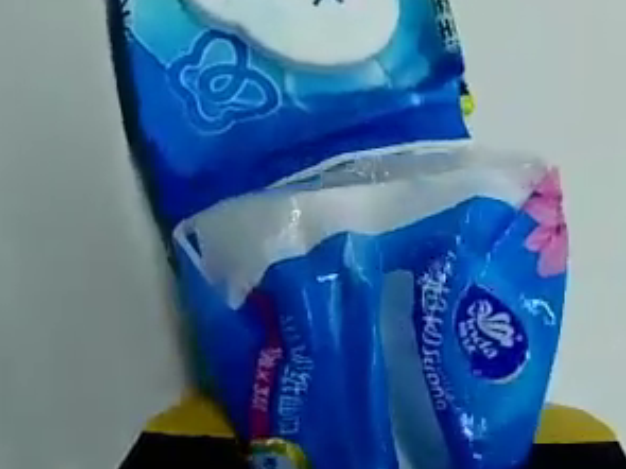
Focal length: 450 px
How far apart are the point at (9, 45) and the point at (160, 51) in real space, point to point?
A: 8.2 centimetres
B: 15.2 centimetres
A
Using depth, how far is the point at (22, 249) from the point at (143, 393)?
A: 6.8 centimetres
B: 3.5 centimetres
A
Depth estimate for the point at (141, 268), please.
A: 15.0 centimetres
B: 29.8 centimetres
A
